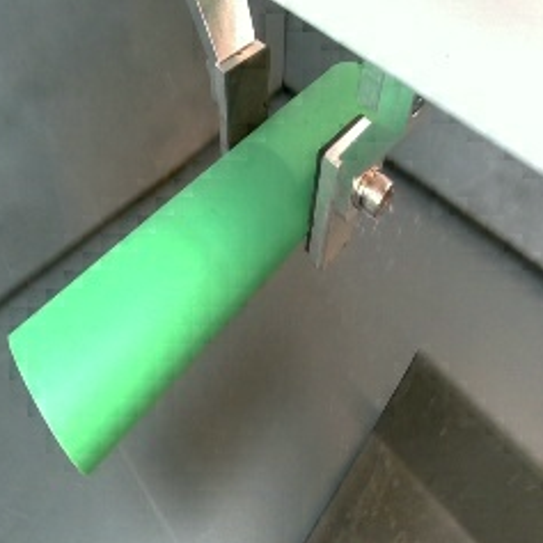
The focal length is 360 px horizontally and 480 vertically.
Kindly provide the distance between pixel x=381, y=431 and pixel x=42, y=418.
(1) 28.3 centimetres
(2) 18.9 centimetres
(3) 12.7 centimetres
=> (2)
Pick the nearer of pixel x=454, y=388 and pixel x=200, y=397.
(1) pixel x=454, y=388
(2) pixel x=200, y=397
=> (1)
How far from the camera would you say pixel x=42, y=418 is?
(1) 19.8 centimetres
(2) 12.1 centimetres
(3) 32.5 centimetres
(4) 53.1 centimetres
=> (1)
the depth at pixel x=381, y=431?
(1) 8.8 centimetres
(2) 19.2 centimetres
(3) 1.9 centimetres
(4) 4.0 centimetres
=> (2)
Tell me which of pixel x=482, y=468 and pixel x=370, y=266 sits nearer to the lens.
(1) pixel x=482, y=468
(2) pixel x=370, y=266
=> (1)
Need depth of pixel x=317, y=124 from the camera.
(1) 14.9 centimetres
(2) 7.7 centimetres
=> (1)
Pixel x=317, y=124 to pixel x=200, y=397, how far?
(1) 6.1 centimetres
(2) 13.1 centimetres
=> (2)
